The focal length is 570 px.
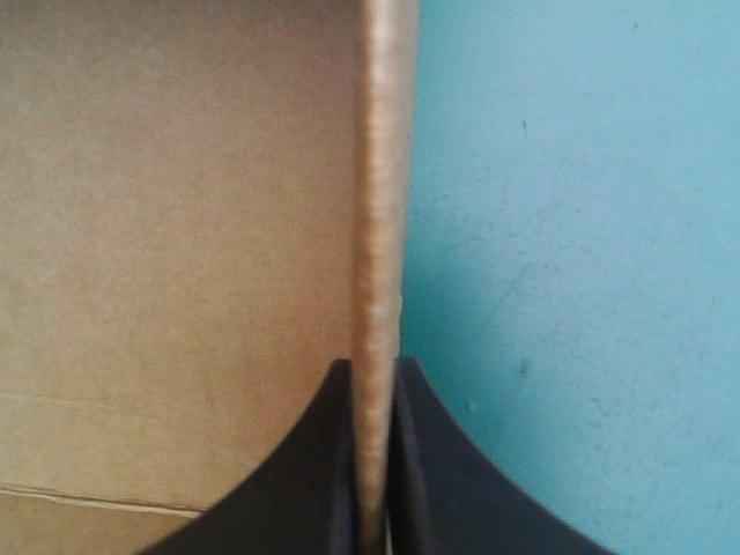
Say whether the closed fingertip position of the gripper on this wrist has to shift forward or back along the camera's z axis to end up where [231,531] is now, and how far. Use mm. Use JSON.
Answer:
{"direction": "back", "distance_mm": 60}

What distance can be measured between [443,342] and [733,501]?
16.3 cm

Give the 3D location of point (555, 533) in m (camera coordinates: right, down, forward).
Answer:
(0.021, 0.031, 0.064)

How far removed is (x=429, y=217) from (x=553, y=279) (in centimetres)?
8.1

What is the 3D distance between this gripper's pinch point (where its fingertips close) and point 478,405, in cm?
21.6

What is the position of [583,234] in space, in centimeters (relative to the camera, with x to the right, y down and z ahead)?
(12.4, -1.0, 33.0)

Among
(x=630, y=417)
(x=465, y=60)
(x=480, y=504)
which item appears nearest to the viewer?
(x=480, y=504)

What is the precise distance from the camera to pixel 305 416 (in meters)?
0.094

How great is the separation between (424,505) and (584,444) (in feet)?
0.888

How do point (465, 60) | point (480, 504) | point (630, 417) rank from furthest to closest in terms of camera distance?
point (465, 60)
point (630, 417)
point (480, 504)

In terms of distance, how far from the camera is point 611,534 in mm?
296

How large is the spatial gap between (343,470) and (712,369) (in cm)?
29.0

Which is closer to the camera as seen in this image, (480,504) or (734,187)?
(480,504)

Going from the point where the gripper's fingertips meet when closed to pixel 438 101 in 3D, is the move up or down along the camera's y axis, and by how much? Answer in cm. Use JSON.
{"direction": "up", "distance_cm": 12.8}

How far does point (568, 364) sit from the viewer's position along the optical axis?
1.041 feet

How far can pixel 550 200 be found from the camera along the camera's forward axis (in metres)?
0.338

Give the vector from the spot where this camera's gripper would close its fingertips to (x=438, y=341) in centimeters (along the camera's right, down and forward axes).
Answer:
(4.0, 2.1, 21.2)

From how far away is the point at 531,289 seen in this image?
33.0cm

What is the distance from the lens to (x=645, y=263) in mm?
320

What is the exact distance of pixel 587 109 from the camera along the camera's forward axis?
0.345 meters

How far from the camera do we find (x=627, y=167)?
13.12 inches

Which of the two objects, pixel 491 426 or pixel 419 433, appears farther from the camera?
pixel 491 426

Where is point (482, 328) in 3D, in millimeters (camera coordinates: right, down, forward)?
(66, 45, 331)

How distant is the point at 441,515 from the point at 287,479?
0.021 metres

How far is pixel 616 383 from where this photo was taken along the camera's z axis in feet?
1.017

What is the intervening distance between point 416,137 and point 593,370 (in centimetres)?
17.3

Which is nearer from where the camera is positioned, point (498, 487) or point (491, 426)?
point (498, 487)
